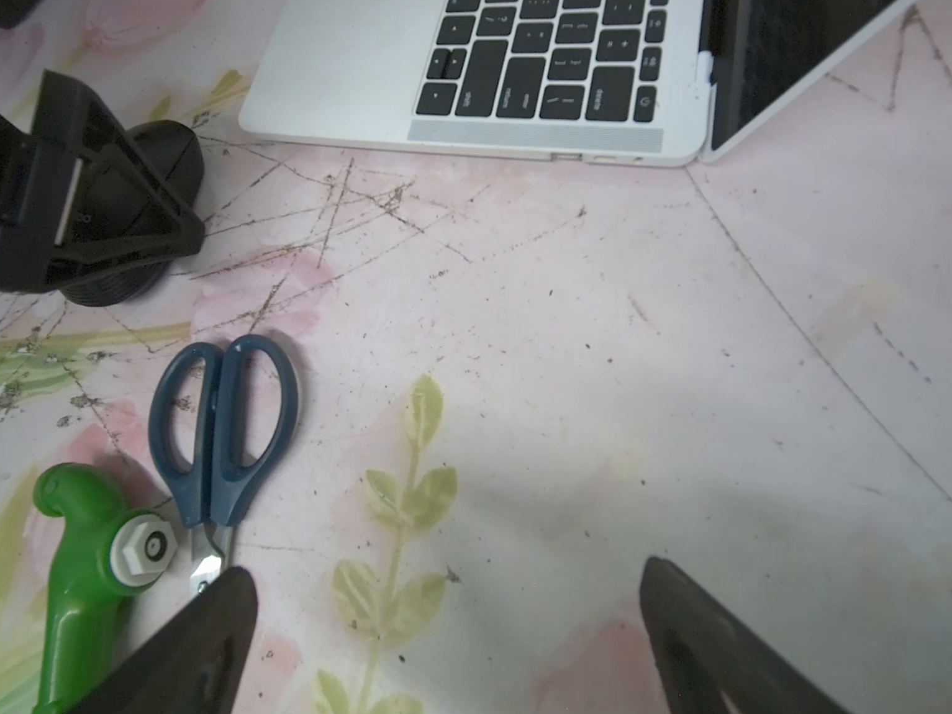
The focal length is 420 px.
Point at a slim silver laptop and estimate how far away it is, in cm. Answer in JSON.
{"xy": [617, 74], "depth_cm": 17.5}
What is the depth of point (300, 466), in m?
0.166
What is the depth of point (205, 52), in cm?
25.3
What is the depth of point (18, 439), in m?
0.200
